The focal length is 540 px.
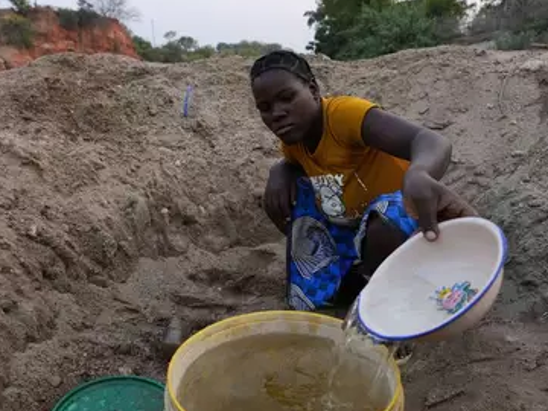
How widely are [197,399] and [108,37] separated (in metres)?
21.8

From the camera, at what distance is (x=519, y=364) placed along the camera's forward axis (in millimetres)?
2035

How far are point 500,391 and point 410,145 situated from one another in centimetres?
92

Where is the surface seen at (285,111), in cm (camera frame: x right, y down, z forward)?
(4, -35, 204)

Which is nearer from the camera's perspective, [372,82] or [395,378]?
[395,378]

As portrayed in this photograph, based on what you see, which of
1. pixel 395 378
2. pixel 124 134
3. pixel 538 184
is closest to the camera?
pixel 395 378

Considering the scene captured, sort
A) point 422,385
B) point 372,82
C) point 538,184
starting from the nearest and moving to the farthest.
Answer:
point 422,385, point 538,184, point 372,82

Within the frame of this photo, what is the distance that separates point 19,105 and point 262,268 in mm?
1857

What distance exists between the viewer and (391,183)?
7.31 ft

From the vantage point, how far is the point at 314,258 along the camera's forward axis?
252 cm

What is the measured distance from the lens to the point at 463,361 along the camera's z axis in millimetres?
2152

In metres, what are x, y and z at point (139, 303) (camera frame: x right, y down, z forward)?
(-0.70, 0.51, 2.80)

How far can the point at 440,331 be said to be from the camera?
4.09 ft

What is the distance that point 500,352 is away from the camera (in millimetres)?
2132

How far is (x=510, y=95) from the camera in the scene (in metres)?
3.97

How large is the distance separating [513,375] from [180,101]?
3.25 m

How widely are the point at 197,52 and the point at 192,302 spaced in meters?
24.7

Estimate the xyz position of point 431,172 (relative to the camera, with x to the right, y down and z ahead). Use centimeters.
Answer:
(49, -10, 169)

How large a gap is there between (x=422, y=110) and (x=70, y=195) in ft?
8.82

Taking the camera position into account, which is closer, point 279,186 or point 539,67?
point 279,186

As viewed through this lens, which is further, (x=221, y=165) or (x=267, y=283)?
(x=221, y=165)

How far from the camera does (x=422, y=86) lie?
444 centimetres

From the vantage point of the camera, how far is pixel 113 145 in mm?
3561
